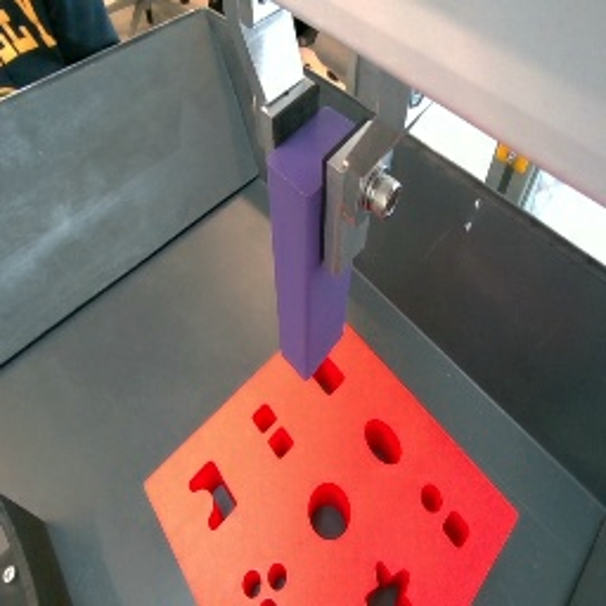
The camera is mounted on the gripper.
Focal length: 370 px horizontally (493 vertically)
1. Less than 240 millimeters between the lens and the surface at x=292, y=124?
Yes.
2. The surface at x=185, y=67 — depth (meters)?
0.545 meters.
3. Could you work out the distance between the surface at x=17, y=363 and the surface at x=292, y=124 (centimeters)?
roughly 47.8 centimeters
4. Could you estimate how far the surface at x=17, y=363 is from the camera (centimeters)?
45.1 centimeters.
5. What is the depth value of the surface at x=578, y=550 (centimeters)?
About 33.8 centimeters.
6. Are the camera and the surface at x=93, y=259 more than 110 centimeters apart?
No.
